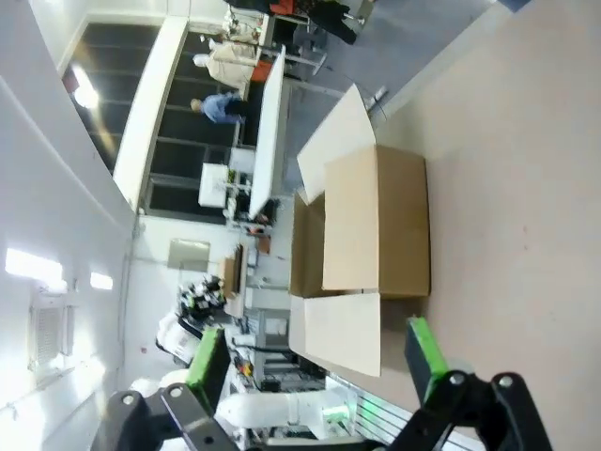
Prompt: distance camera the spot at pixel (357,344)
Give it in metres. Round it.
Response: 0.53m, roughly.

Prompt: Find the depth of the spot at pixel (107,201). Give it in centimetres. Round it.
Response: About 391cm from the camera.

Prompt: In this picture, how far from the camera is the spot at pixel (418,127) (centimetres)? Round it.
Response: I'd estimate 60cm.

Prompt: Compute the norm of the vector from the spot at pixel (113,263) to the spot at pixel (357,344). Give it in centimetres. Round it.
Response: Close to 476cm.

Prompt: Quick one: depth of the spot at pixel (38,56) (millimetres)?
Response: It's roughly 1664mm from the lens.

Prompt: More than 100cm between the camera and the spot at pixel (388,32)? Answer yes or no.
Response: Yes.

